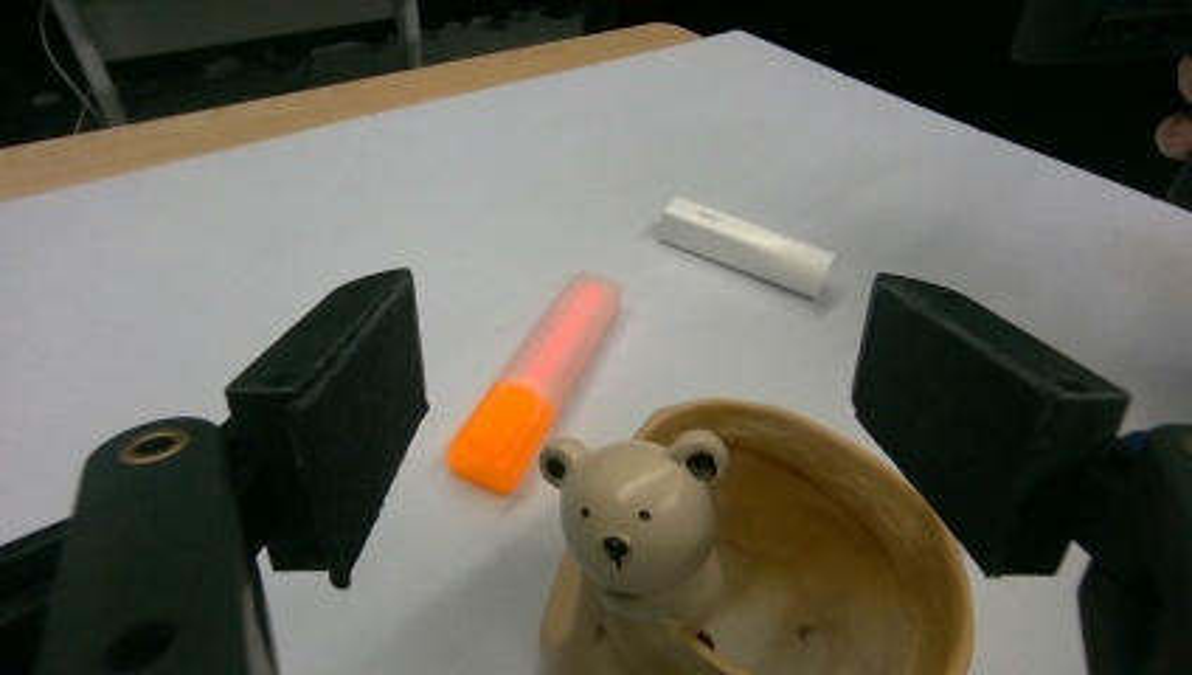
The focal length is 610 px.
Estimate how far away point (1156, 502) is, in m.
0.064
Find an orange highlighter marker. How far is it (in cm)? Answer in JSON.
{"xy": [507, 428], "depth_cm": 21.4}
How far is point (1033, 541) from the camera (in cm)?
8.0
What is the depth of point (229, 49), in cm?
179.3
